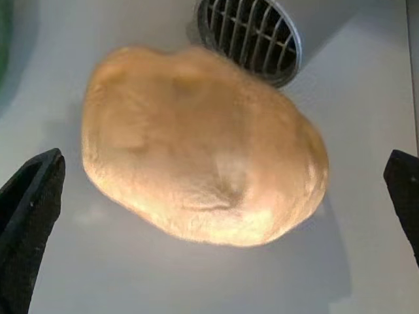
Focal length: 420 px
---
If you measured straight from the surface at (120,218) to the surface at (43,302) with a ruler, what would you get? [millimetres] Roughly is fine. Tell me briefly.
It's about 39mm.

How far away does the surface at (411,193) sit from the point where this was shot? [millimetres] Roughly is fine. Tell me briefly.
111mm, roughly.

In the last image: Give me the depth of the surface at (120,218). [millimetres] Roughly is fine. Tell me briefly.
It's about 157mm away.

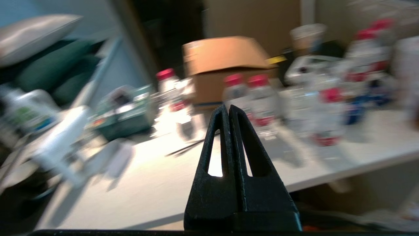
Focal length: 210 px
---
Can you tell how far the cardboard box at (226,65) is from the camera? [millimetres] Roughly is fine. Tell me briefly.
The cardboard box at (226,65) sits about 629mm away.

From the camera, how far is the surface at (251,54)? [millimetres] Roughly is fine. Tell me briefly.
674mm from the camera.

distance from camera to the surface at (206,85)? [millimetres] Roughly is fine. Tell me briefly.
The depth is 652mm.

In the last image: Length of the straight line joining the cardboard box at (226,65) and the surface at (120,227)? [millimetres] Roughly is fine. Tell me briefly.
517mm or so.

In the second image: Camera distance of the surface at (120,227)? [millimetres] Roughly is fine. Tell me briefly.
I'd estimate 519mm.

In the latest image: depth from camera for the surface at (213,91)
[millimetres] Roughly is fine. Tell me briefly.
It's about 666mm away.

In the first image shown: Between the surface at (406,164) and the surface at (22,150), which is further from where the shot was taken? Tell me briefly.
That's the surface at (22,150).

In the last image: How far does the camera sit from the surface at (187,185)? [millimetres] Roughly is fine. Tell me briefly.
I'd say 564mm.

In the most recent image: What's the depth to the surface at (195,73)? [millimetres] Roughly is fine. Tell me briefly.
The camera is 628mm from the surface at (195,73).

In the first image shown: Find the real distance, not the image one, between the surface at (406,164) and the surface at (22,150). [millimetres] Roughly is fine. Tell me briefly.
approx 131mm

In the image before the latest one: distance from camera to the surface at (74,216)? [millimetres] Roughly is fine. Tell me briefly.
Its depth is about 153mm.

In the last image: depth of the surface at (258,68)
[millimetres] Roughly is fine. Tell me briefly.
The surface at (258,68) sits about 605mm away.

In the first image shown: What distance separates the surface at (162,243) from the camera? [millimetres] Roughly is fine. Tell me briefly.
It's roughly 156mm from the lens.

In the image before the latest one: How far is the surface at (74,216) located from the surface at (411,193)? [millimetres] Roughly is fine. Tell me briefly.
Somewhere around 111mm.

